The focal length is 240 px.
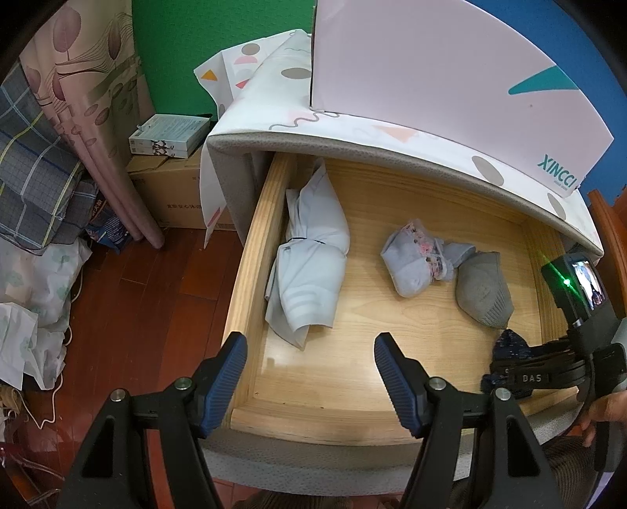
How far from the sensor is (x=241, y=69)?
0.28 metres

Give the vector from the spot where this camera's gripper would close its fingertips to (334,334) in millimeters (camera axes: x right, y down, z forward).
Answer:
(24, 28, 93)

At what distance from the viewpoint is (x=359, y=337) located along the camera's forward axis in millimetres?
224

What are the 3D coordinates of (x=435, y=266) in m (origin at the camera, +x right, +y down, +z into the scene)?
(0.124, -0.003, 0.215)

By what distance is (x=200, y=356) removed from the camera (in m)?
0.50

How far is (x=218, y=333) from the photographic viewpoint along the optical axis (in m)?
0.53

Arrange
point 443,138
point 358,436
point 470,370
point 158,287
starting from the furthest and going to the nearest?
point 158,287
point 470,370
point 443,138
point 358,436

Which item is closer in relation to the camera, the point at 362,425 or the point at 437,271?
the point at 362,425

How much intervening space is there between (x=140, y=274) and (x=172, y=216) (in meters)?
0.20

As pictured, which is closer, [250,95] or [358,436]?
[358,436]

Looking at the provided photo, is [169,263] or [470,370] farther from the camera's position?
[169,263]

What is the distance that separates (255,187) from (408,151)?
0.445 feet

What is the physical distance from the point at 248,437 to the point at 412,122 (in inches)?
9.23

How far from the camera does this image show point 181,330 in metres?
0.52

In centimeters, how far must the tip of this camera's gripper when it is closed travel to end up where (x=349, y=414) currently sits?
10.3

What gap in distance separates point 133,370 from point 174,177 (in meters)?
0.50

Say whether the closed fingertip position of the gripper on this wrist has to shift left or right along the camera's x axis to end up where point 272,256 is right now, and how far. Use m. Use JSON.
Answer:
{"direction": "left", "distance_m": 0.032}

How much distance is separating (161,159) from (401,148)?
0.53 meters

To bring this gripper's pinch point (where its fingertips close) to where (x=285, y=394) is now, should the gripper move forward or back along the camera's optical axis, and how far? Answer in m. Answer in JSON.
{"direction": "forward", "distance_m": 0.066}

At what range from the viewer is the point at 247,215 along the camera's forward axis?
224mm

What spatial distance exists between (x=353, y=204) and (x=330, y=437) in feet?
0.82

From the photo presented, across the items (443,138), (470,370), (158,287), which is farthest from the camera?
(158,287)

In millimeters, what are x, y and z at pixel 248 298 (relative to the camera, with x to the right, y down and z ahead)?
(-42, 20, 159)

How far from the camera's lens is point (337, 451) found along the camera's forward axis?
0.353 feet

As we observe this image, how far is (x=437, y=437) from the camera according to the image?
47 millimetres

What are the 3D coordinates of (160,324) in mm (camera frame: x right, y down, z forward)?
(-384, 142, 523)

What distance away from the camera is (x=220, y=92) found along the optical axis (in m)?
0.31
